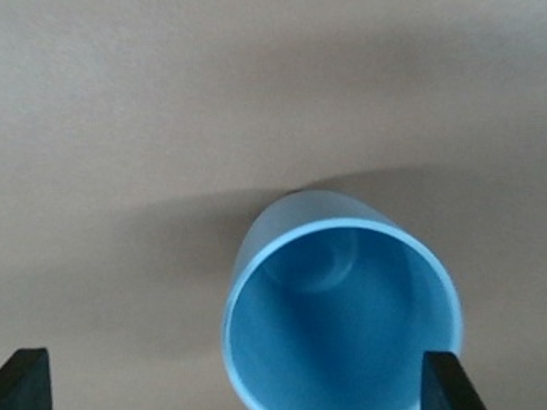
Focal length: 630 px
I want to know the distance between the gripper fingertips and the blue cup near 344,329.
1: 10.7 centimetres 2: 15.8 centimetres 3: 7.3 centimetres 4: 4.9 centimetres
1

